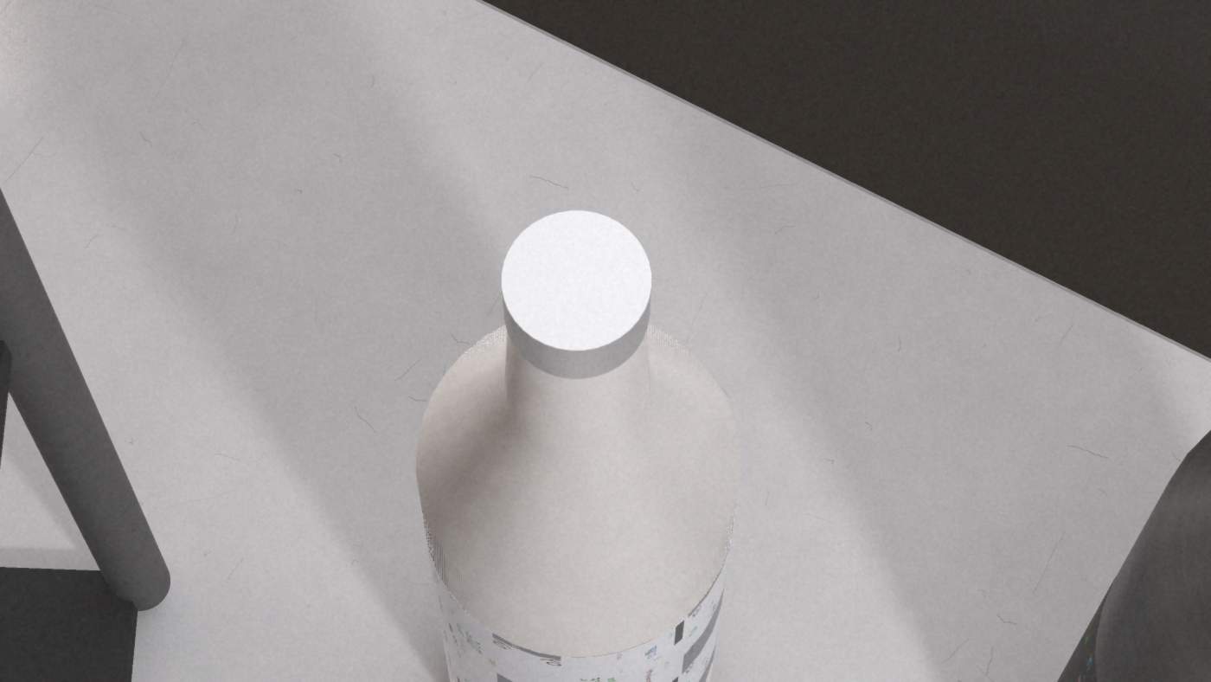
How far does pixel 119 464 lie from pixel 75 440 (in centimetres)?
4.5

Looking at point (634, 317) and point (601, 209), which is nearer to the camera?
point (634, 317)

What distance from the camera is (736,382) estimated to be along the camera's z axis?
3.116ft

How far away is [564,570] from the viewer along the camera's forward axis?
0.72 meters

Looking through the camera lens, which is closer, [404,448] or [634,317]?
[634,317]

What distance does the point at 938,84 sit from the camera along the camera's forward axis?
1474mm

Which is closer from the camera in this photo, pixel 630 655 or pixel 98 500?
pixel 630 655

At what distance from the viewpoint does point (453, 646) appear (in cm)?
82.8

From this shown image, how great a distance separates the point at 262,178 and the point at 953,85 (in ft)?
1.86

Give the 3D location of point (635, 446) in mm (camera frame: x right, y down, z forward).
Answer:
(7, 23, 697)

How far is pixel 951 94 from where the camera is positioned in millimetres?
1477

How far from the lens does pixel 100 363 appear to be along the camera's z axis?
37.44 inches

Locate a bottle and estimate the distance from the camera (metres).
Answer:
(578, 477), 0.697 metres

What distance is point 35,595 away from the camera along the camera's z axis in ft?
3.00

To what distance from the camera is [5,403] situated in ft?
2.35

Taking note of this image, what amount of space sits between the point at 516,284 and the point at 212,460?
12.69 inches

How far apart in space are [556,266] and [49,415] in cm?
17.7

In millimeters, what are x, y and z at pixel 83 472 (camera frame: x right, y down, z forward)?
(-132, 33, 805)
